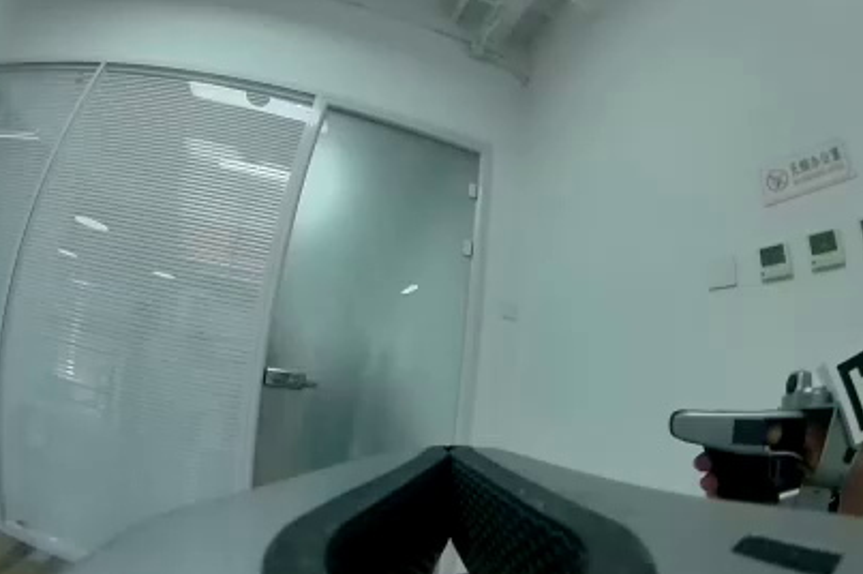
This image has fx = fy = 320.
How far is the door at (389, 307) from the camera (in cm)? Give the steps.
Actual size ≈ 84.3 cm
Edge pixels: (275, 294), (467, 317)
Size in pixels = √((467 - 275)² + (317 - 294)²) = 193 px
Distance from the camera = focal length · actual size / size in pixels = 320 · 84.3 / 193 = 139.8 cm
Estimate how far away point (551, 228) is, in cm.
144.5
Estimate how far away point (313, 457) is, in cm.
117.9
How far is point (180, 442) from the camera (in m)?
0.973
